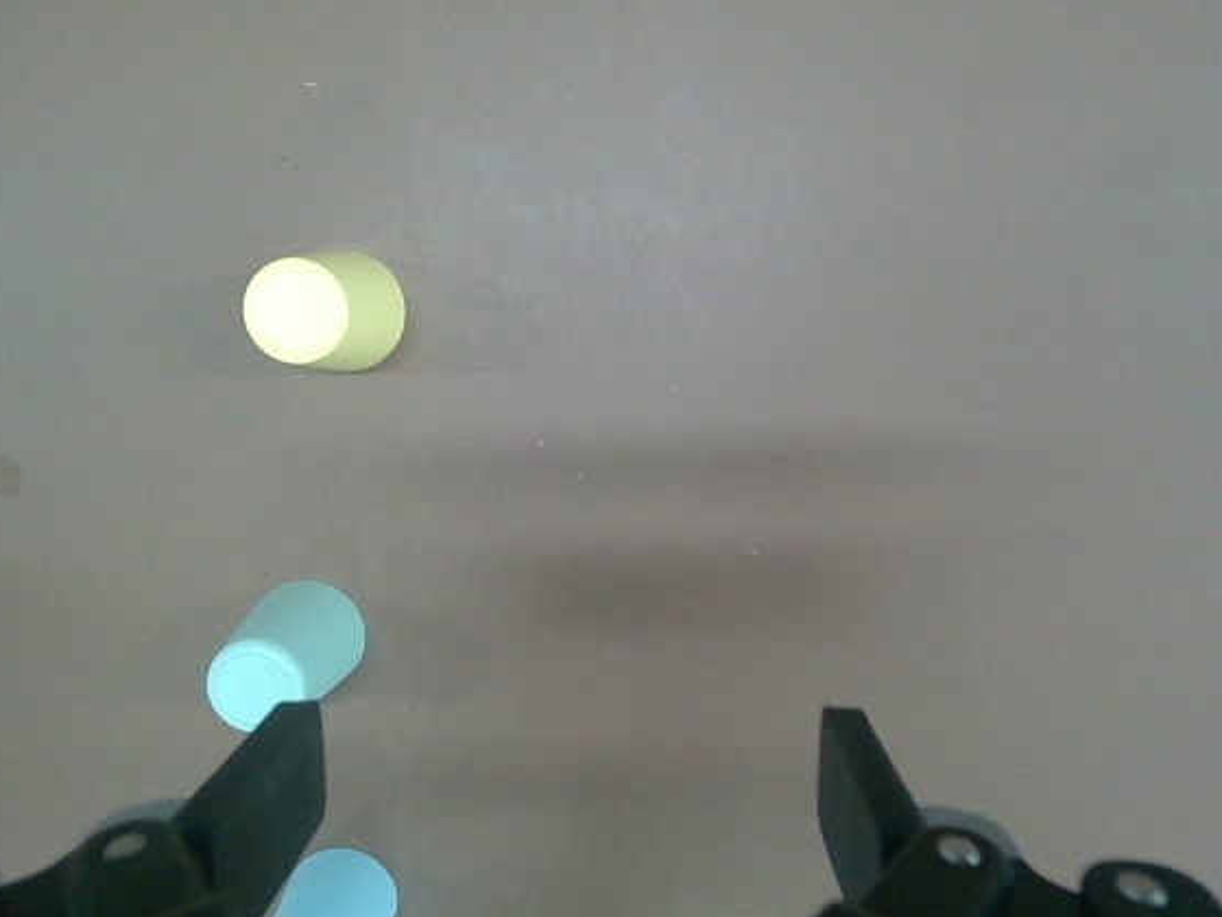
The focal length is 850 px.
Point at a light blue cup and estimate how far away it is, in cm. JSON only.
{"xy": [297, 642], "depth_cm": 48.7}
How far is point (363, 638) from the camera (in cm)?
55.7
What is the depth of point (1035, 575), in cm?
55.4
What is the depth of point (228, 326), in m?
0.53
